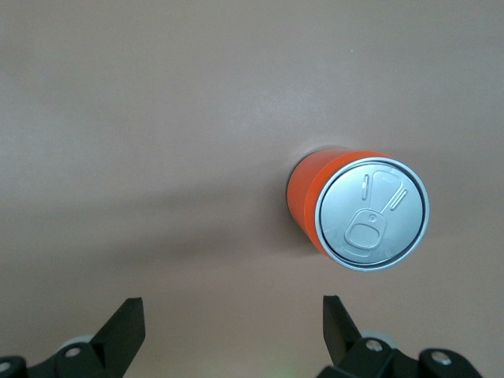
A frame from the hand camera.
<question>How far should the end effector advance along its axis to be level with the orange can @ column 358, row 213? Report lengths in centimetres. Just the number.</question>
<answer>26.2</answer>
<question>Where is the orange can @ column 358, row 213 left-right relative to the gripper fingers, and how far? Report lengths in centimetres.</question>
<answer>16.0 right</answer>
